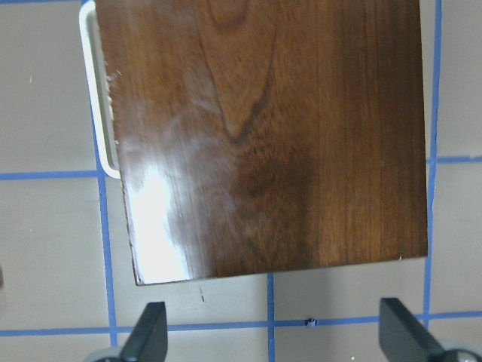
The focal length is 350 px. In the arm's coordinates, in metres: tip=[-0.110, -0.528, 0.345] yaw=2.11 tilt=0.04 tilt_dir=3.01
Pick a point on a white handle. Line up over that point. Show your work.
White handle: at (87, 19)
Where the gripper would land: (254, 235)
Gap right in the image ≈ -0.154 m
Gap up in the image ≈ 0.200 m
Image right, in the arm's axes = (cos(yaw), sin(yaw)) = (cos(2.11), sin(2.11)) = (-0.513, 0.858)
Image up, in the arm's axes = (-sin(yaw), cos(yaw)) = (-0.858, -0.513)
Move = gap right × image right + gap up × image up = -0.154 × (-0.513, 0.858) + 0.200 × (-0.858, -0.513) = (-0.093, -0.235) m
Goal = tip + move = (-0.110, -0.528) + (-0.093, -0.235) = (-0.203, -0.763) m
Length of the move = √((-0.093)² + (-0.235)²) = 0.253 m
Lined up already (within 0.02 m)? 0.253 ≥ 0.02, so no
